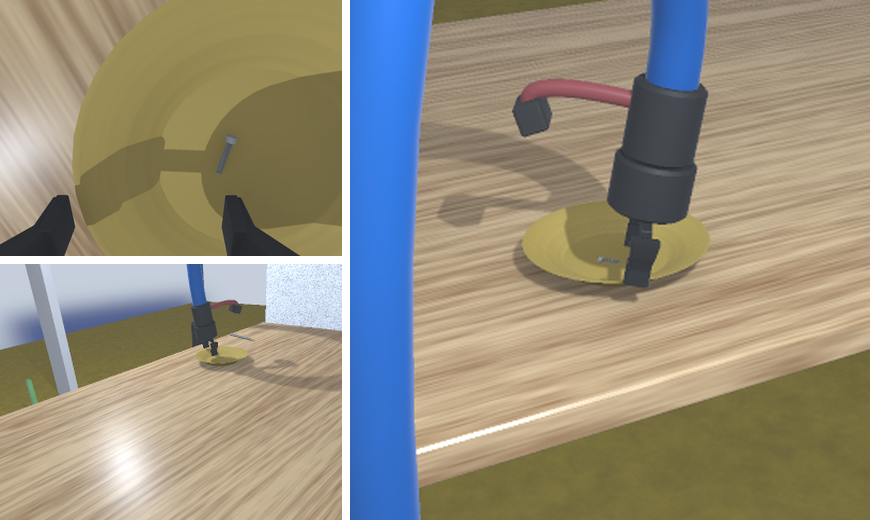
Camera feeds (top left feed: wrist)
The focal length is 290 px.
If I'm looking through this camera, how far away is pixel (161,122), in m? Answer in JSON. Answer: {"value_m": 0.129}
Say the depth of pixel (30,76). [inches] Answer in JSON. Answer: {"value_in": 5.2}
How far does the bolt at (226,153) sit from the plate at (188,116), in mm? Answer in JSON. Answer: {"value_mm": 24}
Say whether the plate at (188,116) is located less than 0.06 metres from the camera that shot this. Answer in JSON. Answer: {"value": false}
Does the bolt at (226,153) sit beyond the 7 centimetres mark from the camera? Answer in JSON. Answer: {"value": true}
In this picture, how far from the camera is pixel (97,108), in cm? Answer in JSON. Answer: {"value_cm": 11.5}
